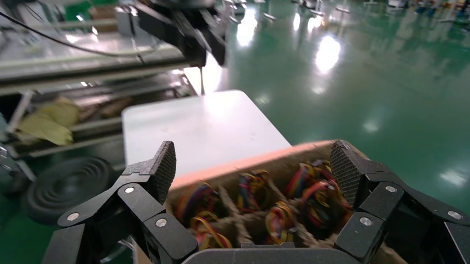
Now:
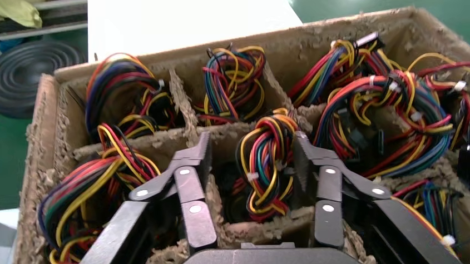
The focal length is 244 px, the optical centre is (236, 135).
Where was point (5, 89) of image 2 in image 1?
[45, 199]
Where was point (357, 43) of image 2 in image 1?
[313, 165]
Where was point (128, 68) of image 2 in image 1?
[204, 187]
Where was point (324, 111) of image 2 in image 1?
[303, 201]
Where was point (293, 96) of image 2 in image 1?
[285, 194]
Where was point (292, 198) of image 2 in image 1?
hidden
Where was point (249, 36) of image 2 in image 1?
[258, 163]
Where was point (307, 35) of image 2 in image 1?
[287, 160]
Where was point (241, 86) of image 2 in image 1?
[258, 191]
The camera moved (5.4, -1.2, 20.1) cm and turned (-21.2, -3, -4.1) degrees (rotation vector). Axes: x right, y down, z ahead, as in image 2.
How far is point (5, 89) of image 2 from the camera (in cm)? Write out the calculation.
Match in image 1: (45, 199)
Lens distortion: small
Without the rotation = (45, 199) rotated by (21.2, 3, 4.1) degrees = (67, 94)
Shift in x = 67 - 5 = 62 px
Pixels from centre = 67 - 236 = -169 px
Depth = (focal length × move right - pixels from centre × move ahead) / shift = (244 × 5.4 - (-169) × 20.1) / 62 = (1317.6 - (-3396.9)) / 62 = 4714.5 / 62 = 76.0 cm
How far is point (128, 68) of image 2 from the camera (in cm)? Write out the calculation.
Match in image 1: (204, 187)
Lens distortion: small
Without the rotation = (204, 187) rotated by (21.2, 3, 4.1) degrees = (217, 94)
Shift in x = 217 - 128 = 89 px
Pixels from centre = 217 - 236 = -19 px
Depth = (focal length × move right - pixels from centre × move ahead) / shift = (244 × 5.4 - (-19) × 20.1) / 89 = (1317.6 - (-381.9)) / 89 = 1699.5 / 89 = 19.1 cm
